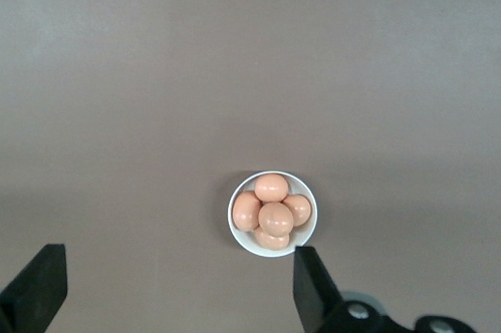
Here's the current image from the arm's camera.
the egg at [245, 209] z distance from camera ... 51.6 centimeters
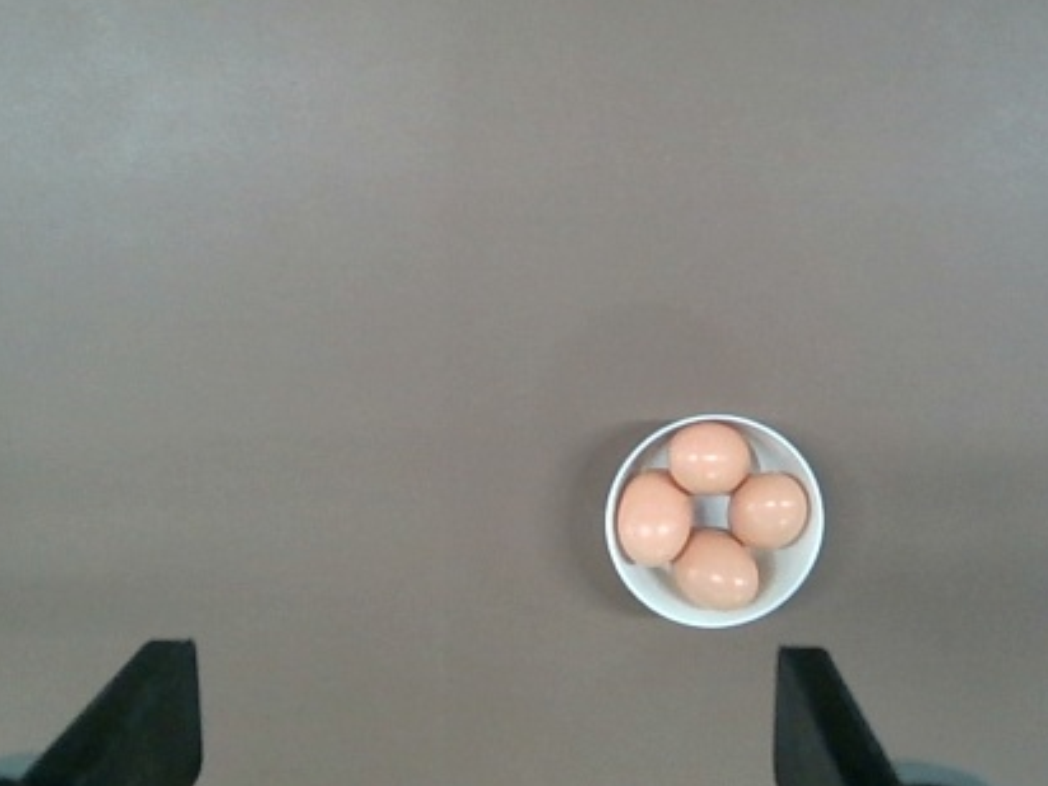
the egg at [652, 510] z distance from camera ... 53.8 centimeters
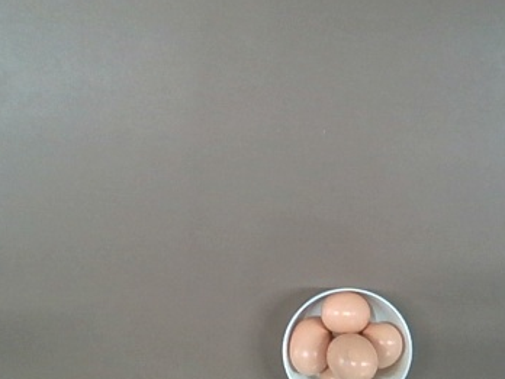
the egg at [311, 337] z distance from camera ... 51.6 centimeters
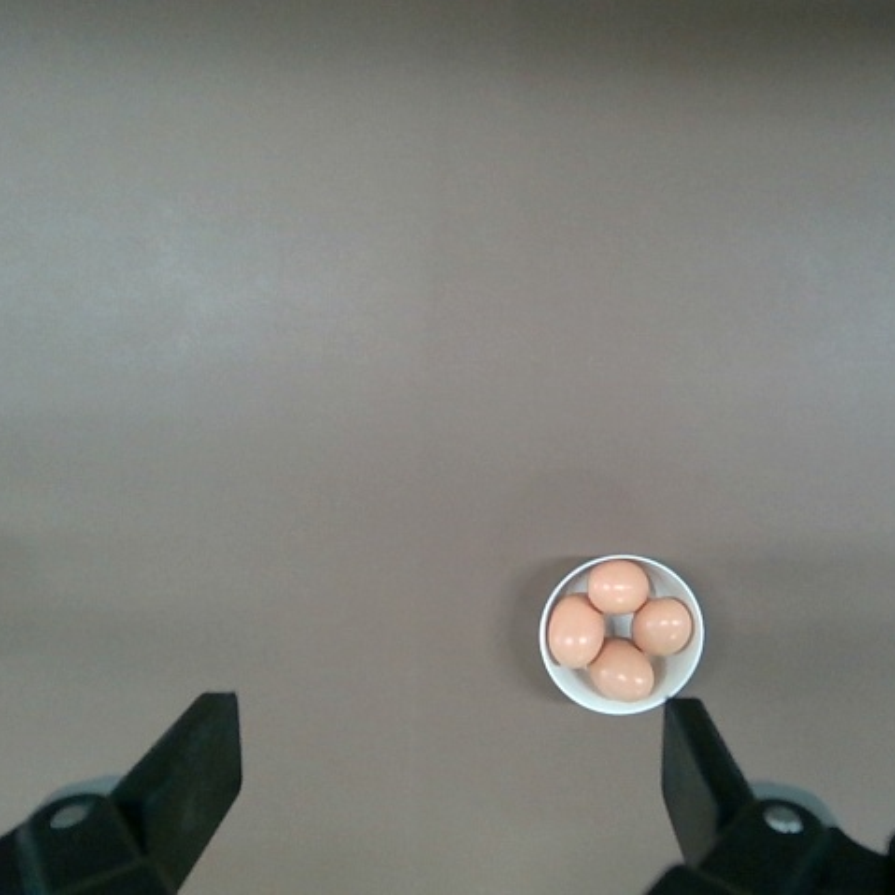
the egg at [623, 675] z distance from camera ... 52.2 centimeters
